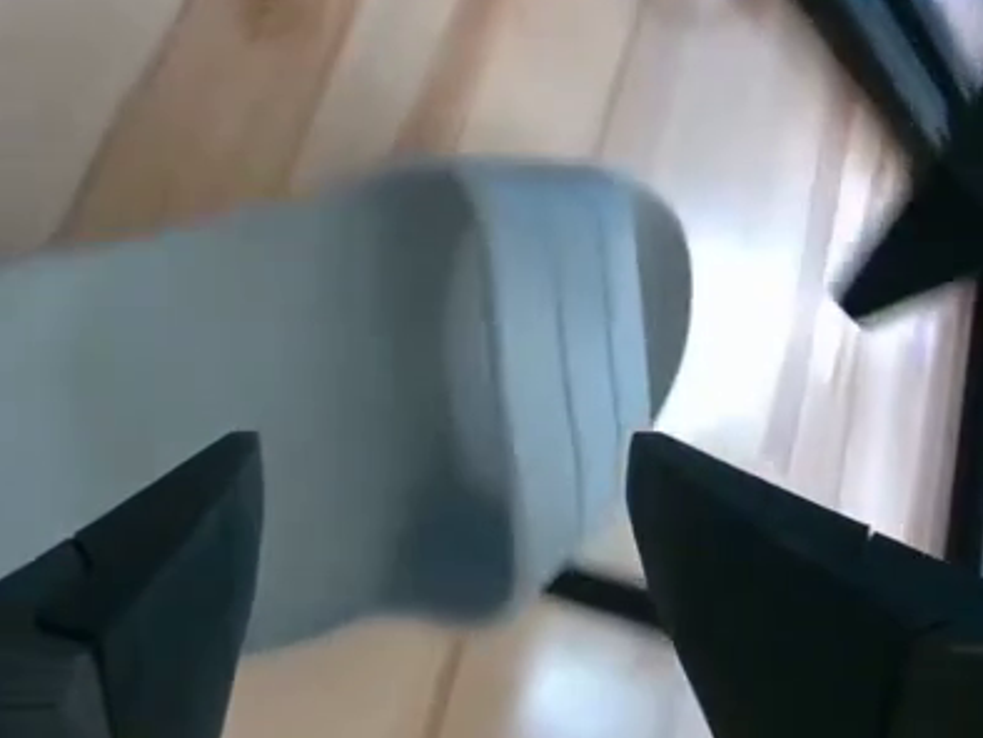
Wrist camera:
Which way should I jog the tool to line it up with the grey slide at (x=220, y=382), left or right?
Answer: I'd say left.
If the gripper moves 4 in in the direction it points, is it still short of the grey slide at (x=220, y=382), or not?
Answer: nope
